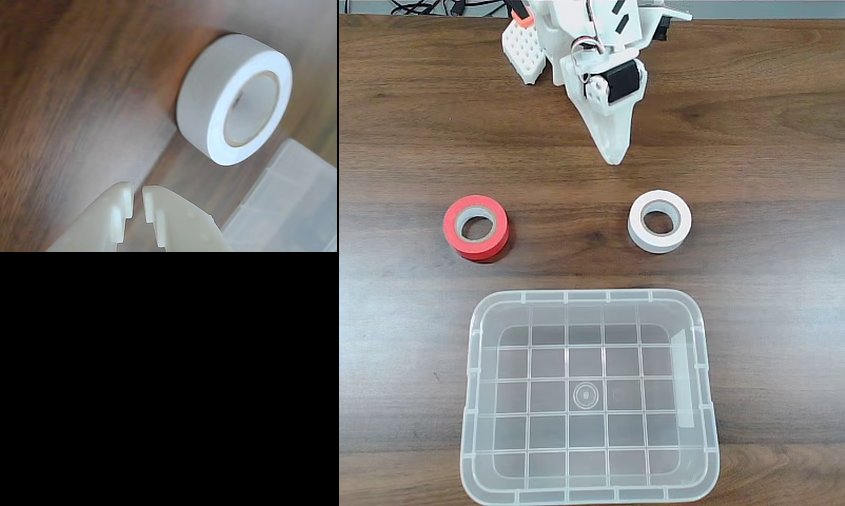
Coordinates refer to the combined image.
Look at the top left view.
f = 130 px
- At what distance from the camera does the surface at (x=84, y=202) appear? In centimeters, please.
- About 16.0 centimeters
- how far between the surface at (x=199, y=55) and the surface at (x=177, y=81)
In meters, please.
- About 0.042 meters
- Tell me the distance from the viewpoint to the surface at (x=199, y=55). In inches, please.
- About 6.3 inches
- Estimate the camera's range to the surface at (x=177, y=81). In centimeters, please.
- About 16.1 centimeters
